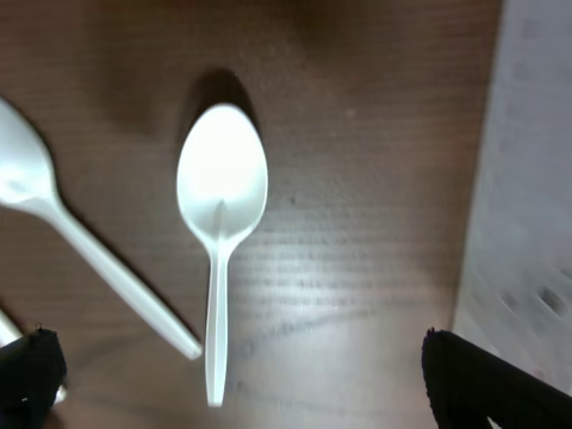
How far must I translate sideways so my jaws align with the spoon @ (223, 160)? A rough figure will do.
About 5 mm left.
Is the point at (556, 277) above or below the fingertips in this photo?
In the photo, the point at (556, 277) is above the fingertips.
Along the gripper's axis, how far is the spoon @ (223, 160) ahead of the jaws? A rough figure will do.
Roughly 76 mm ahead of the tips.
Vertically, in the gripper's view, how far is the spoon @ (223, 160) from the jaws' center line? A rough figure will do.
Target offset 24 mm up.
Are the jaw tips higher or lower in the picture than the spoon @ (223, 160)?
In the picture, the jaw tips appear lower than the spoon @ (223, 160).
